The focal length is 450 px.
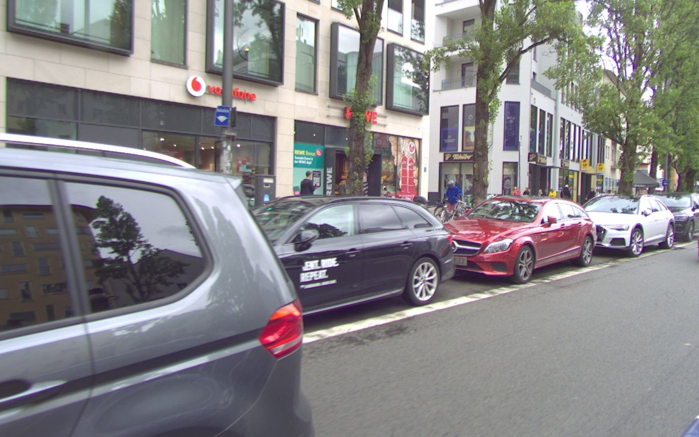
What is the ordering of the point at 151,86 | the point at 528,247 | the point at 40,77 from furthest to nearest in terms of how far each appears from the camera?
the point at 151,86, the point at 40,77, the point at 528,247

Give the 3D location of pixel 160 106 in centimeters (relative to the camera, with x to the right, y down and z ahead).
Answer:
(-631, -360, 1487)

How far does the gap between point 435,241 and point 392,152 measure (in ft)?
56.7

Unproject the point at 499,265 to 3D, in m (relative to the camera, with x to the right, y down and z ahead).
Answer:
(2.44, 0.73, 7.40)

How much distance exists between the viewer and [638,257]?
10.9m

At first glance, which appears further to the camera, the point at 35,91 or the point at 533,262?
the point at 35,91

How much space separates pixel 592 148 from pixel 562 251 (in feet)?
155

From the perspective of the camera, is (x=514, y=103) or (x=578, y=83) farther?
(x=514, y=103)

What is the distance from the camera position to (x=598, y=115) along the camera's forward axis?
28.2m

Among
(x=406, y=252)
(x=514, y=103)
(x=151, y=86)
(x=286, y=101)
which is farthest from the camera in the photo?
(x=514, y=103)

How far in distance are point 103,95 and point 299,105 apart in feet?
24.4

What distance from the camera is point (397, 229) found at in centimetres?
580

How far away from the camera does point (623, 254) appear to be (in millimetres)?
11296

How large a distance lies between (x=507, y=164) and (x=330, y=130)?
18.8 meters

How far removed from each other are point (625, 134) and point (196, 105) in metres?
25.7

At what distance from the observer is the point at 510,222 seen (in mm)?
7972

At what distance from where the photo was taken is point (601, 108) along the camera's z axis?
2602 cm

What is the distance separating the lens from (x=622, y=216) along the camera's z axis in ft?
36.7

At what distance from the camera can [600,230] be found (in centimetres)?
996

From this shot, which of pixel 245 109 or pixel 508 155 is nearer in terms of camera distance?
pixel 245 109

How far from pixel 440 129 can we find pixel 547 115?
9.03 m

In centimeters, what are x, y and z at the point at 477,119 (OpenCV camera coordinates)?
(466, -347, 1634)

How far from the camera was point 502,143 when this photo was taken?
32.9 meters
